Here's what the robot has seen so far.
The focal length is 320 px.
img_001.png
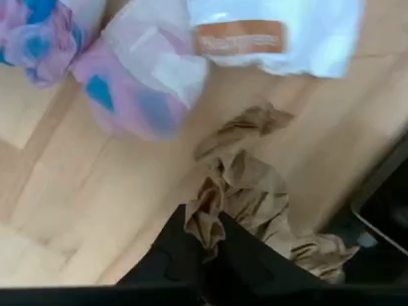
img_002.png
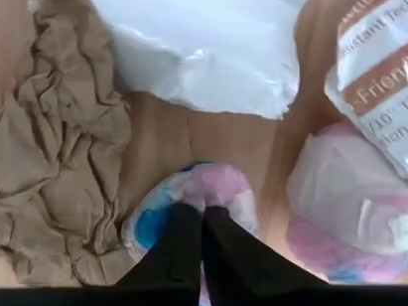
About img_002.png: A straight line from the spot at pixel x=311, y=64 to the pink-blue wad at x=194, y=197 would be 6cm long.
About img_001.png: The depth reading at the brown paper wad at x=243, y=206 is 12cm.
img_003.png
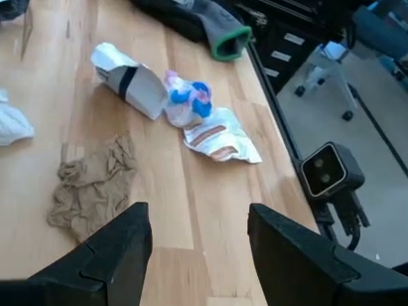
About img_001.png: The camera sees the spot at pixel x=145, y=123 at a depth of 10cm.
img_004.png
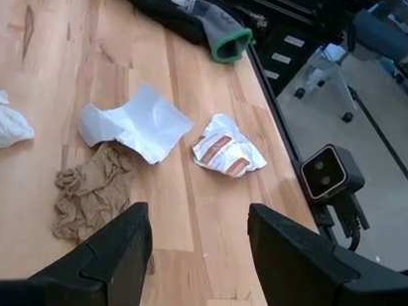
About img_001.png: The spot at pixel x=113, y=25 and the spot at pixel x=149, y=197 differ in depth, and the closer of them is the spot at pixel x=113, y=25.
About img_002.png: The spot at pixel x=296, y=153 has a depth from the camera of 12cm.
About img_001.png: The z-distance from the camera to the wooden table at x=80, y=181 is 14cm.
